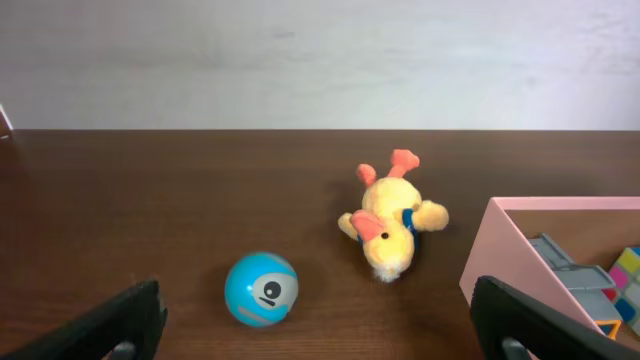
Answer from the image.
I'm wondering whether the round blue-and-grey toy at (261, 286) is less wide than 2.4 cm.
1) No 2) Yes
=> 1
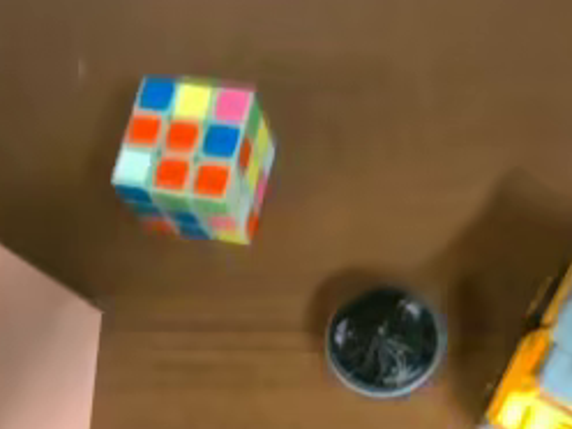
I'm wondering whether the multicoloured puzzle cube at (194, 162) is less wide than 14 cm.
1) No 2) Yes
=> 2
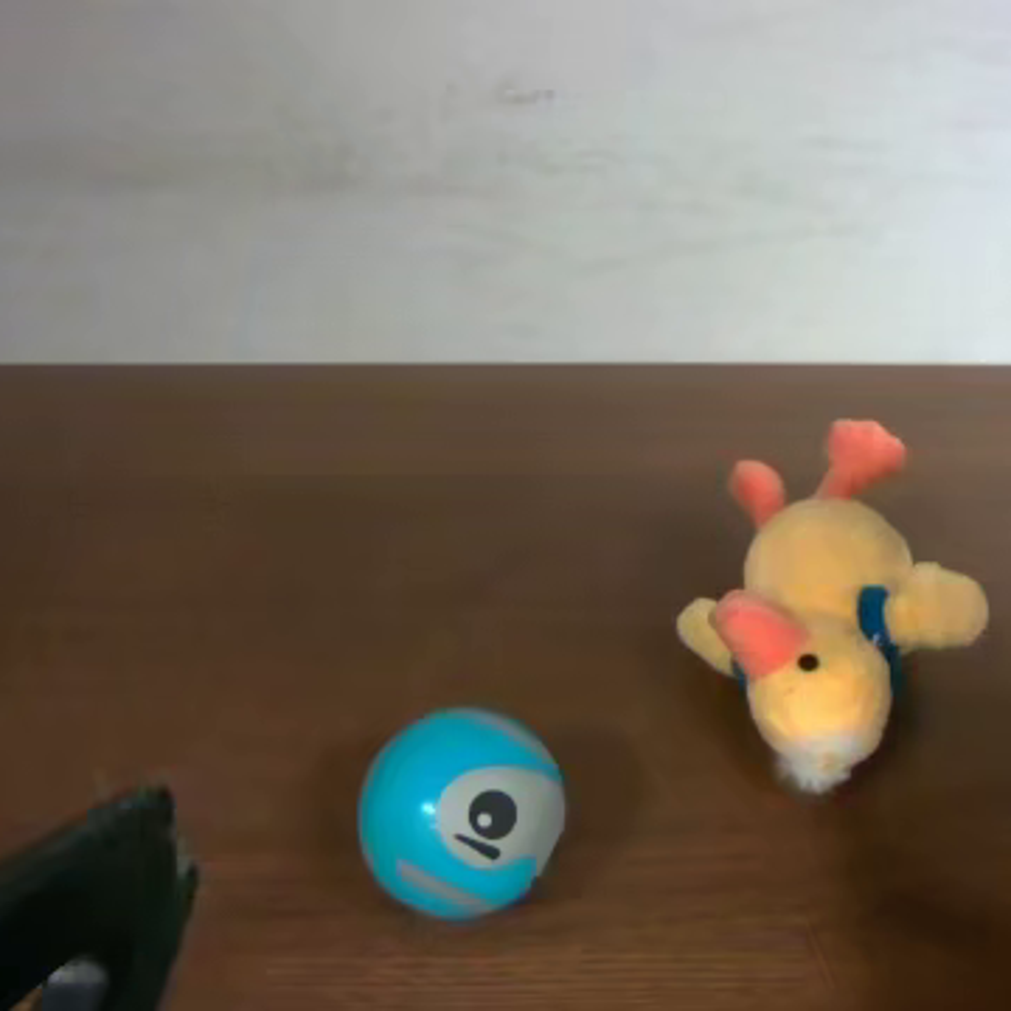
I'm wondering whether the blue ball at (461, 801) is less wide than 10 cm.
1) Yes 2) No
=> 1
